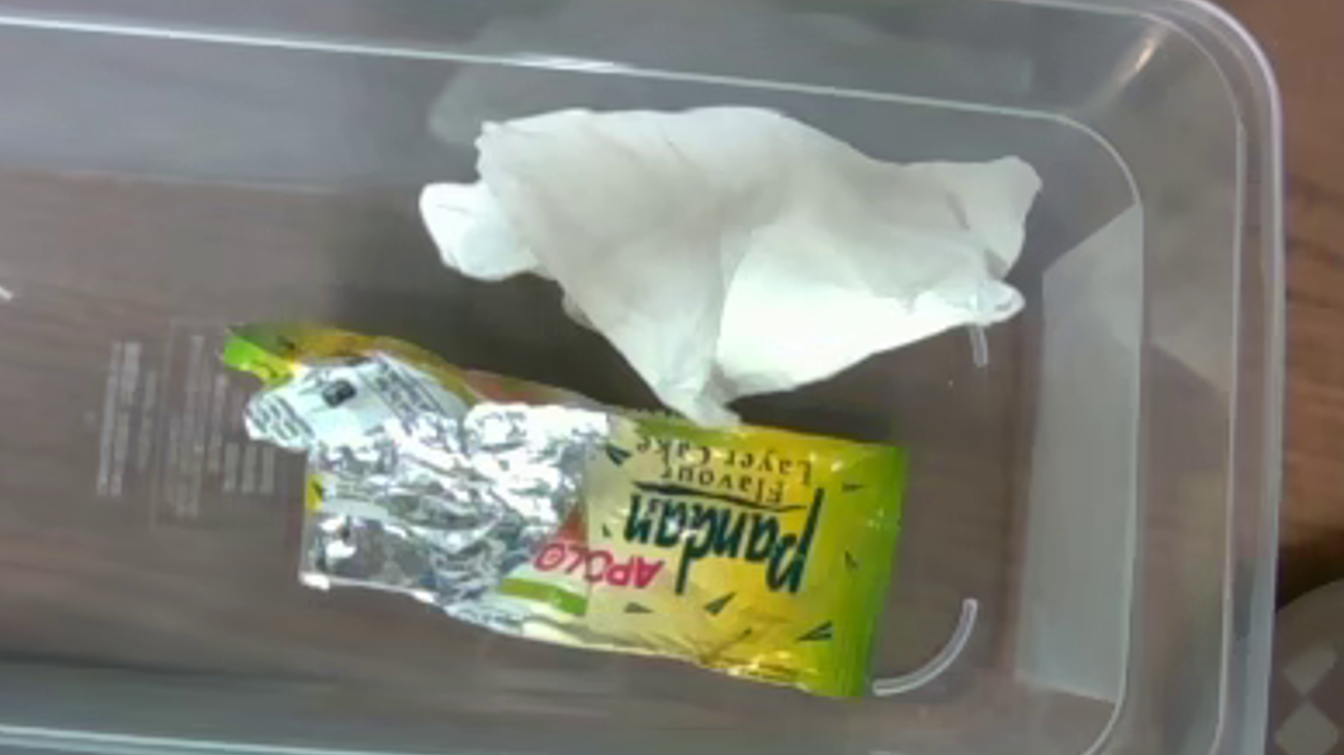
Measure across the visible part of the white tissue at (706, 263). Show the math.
Real span ≈ 11.3 cm
Edge pixels: (428, 222), (1017, 309)
Span in pixels = √((1017 - 428)² + (309 - 222)²) = 595 px
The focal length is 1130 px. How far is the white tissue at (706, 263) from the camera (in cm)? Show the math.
Distance from the camera = focal length · real span / span in pixels = 1130 · 11.3 / 595 = 21.5 cm
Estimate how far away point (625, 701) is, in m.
0.256
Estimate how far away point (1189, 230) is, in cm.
18.0
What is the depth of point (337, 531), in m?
0.226
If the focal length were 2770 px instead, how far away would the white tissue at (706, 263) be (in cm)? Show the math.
Distance from the camera = focal length · real span / span in pixels = 2770 · 11.3 / 595 = 52.6 cm
